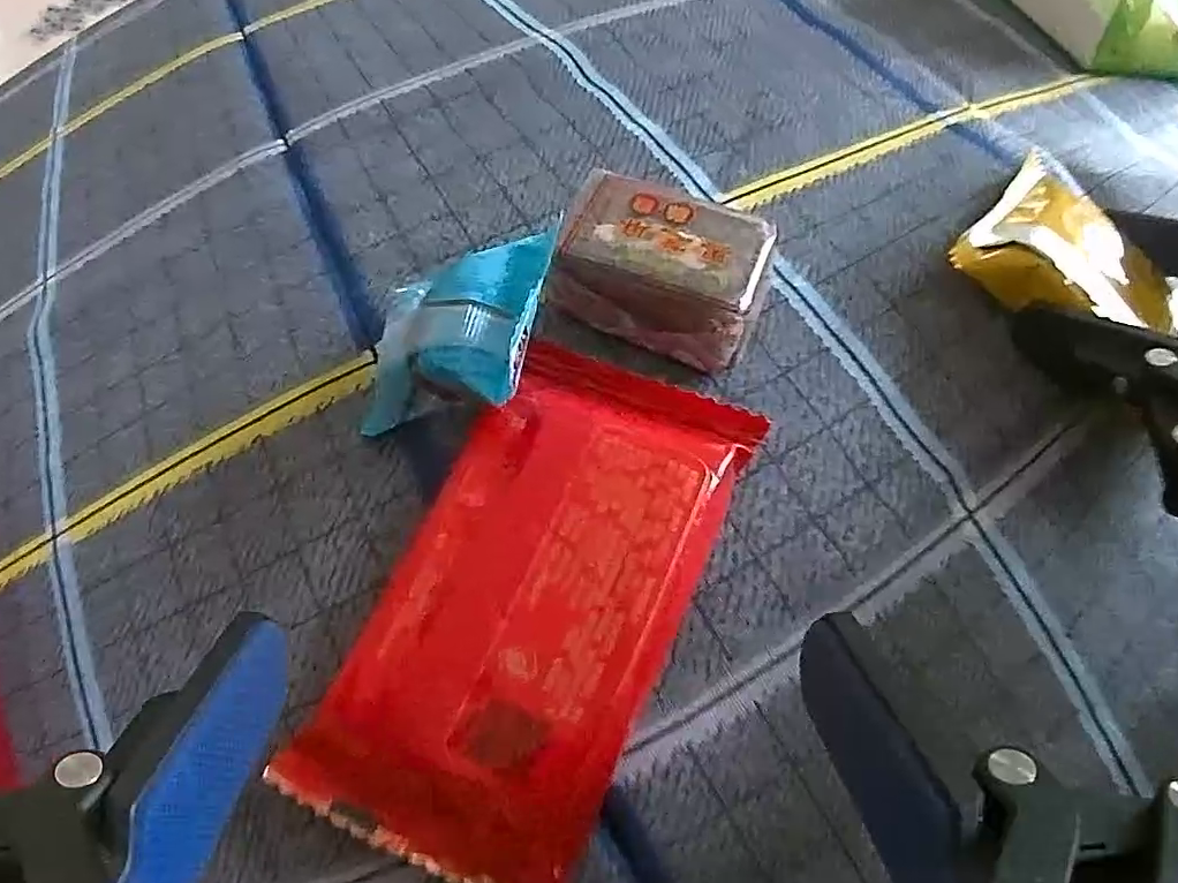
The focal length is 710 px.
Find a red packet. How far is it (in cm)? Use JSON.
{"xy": [467, 738], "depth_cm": 11.8}
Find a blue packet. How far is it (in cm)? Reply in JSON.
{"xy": [454, 337], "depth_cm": 13.2}
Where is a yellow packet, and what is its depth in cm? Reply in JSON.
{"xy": [1043, 243], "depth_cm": 14.9}
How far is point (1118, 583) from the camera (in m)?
0.13
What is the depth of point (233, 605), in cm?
14.6
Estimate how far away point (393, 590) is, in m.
0.13
